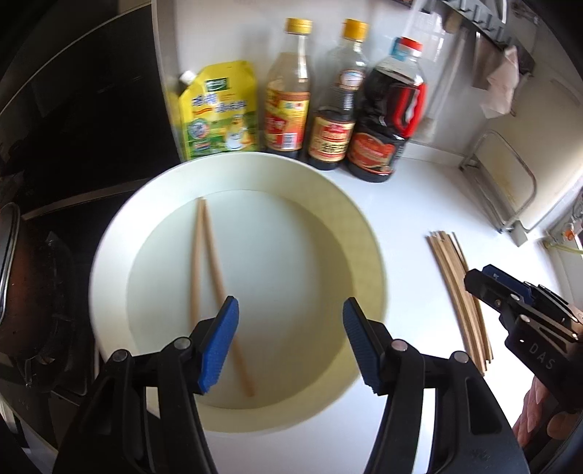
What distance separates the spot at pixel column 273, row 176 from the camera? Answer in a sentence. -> The spot at pixel column 273, row 176 appears at a camera distance of 0.273m.
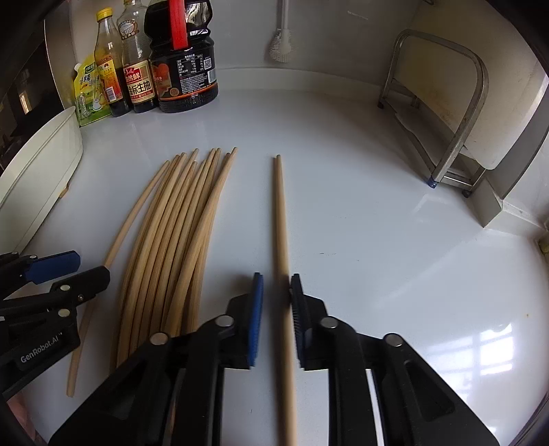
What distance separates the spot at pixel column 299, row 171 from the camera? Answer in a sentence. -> The spot at pixel column 299, row 171 appears at a camera distance of 0.185m.
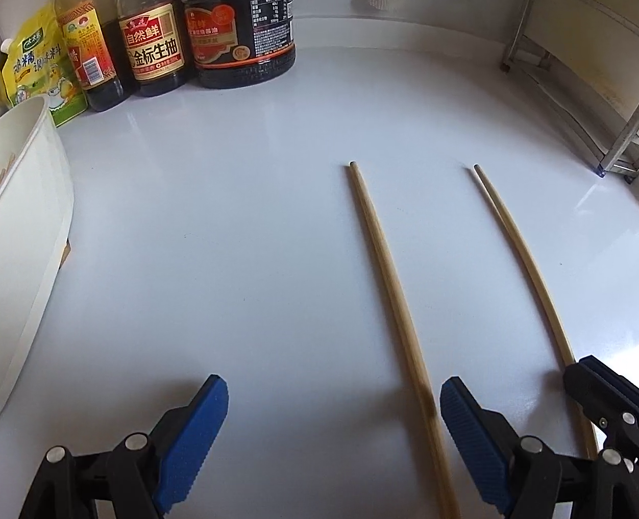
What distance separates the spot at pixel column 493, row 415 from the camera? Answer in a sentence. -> The spot at pixel column 493, row 415 appears at a camera distance of 0.076m.
